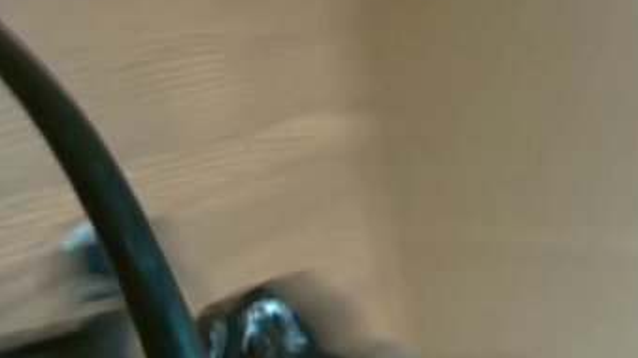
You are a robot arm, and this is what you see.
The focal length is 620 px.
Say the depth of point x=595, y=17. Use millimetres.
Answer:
Approximately 814 millimetres
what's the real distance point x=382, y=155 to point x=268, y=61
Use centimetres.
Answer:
Approximately 27.3 centimetres
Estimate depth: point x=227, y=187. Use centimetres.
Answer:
Approximately 73.8 centimetres
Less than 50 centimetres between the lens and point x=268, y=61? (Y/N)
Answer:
N
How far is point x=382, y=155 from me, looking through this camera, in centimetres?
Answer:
Approximately 100.9 centimetres
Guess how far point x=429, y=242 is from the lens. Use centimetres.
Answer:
Approximately 101.0 centimetres
